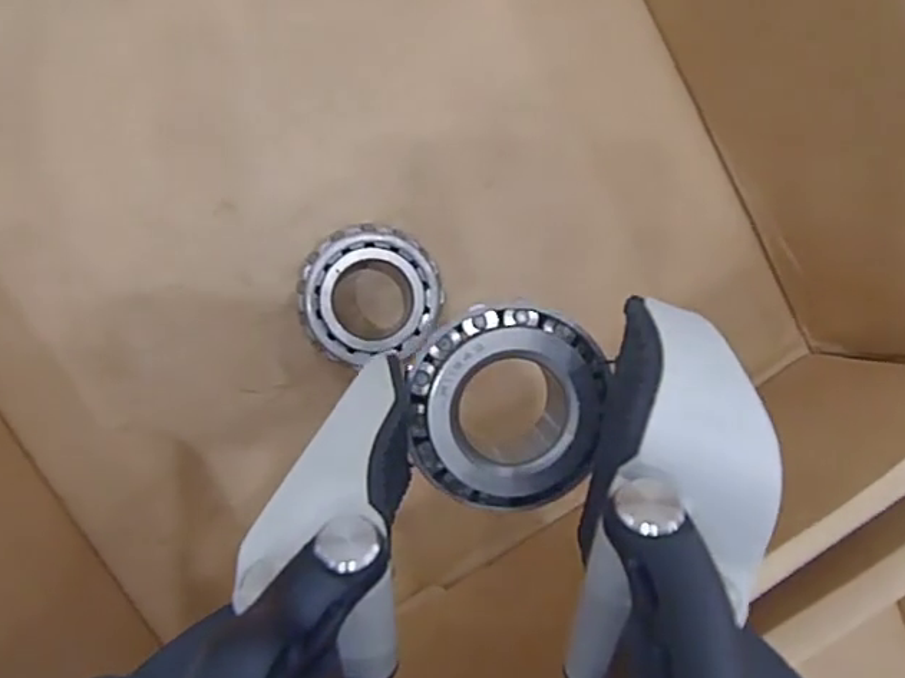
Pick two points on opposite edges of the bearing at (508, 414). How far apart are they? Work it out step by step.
True span ≈ 3.6 cm
Endpoints: (508, 307), (508, 509)
Span in the image = 509 − 307 = 202 px
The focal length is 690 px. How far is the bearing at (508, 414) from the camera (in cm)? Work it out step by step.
Depth = focal length × true span ÷ span in the image = 690 × 3.6 ÷ 202 = 12.3 cm
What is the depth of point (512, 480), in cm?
12.2
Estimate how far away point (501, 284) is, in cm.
18.4
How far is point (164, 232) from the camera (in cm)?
17.0
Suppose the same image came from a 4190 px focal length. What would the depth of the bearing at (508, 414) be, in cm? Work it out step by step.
Depth = focal length × true span ÷ span in the image = 4190 × 3.6 ÷ 202 = 74.7 cm
